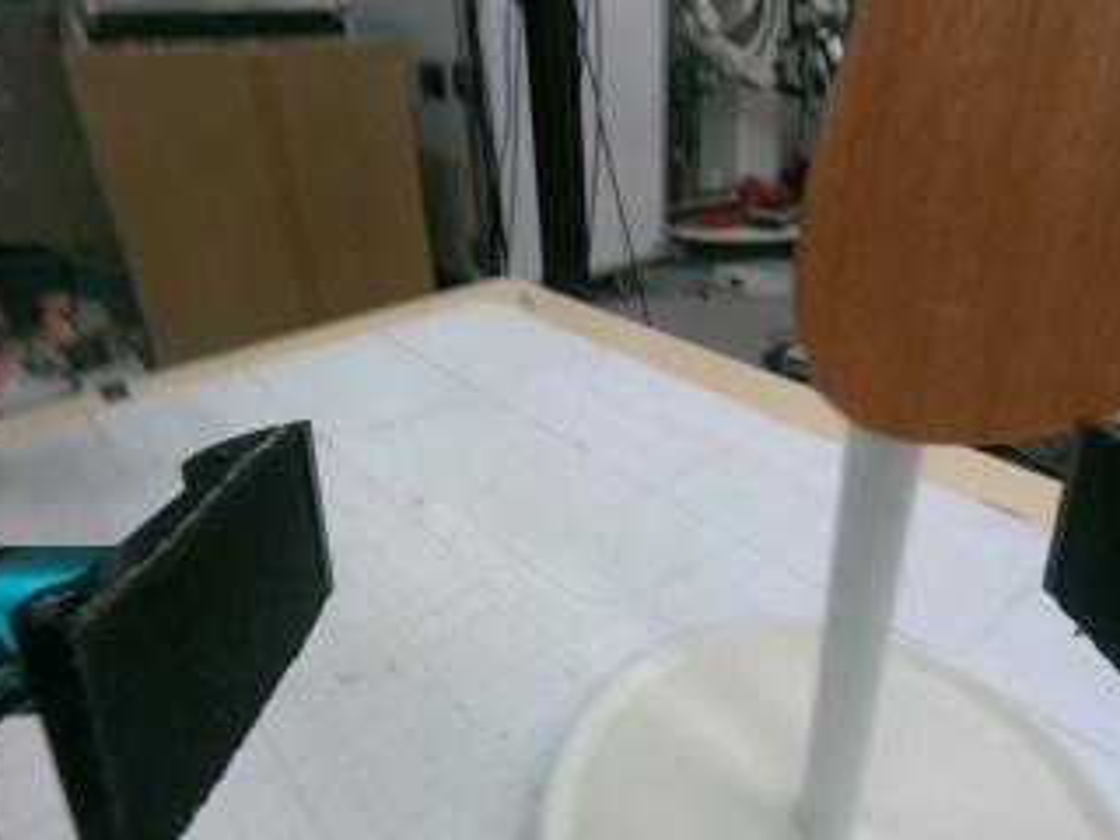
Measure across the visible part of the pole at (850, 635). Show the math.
Physical size: about 1.7 cm
Opposite edges: (824, 631), (886, 642)
Size in pixels = sqrt((886 - 824)^2 + (642 - 631)^2) = 63 px
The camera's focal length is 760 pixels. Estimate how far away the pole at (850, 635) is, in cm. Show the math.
Distance = focal length * physical size / size in pixels = 760 * 1.7 / 63 = 20.5 cm
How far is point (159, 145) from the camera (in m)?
1.73
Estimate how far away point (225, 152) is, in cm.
179.8
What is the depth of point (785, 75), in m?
3.00
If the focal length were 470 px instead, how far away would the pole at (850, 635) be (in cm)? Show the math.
Distance = focal length * physical size / size in pixels = 470 * 1.7 / 63 = 12.7 cm
